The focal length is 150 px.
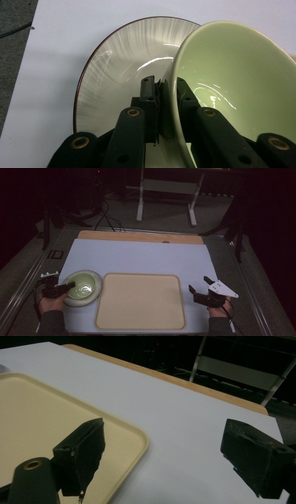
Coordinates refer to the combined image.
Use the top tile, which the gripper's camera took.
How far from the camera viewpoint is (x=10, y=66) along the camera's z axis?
2.214ft

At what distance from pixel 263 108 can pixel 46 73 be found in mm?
210

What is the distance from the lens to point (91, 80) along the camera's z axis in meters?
0.104

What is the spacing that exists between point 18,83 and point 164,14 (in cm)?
16.9

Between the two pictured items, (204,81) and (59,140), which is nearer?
(59,140)

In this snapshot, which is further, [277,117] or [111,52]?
[277,117]

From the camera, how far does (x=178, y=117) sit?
0.075 metres

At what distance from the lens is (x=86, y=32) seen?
0.146m

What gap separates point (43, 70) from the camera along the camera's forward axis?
0.120 m

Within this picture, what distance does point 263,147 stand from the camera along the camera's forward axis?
0.058 metres

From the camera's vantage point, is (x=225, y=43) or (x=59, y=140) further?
(x=225, y=43)

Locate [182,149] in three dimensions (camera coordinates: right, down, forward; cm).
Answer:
(1.6, 3.0, 6.9)

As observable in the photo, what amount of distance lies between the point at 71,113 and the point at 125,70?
5.4 centimetres

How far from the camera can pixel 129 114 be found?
72 millimetres

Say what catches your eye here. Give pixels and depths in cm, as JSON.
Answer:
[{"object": "grey streaked plate", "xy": [125, 60], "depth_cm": 13.3}, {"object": "pale green bowl", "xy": [241, 80], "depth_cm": 16.7}]

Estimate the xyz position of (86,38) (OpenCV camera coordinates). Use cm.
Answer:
(-5.8, -4.3, 14.3)

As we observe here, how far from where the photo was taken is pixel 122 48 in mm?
128

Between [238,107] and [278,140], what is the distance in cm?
12.6
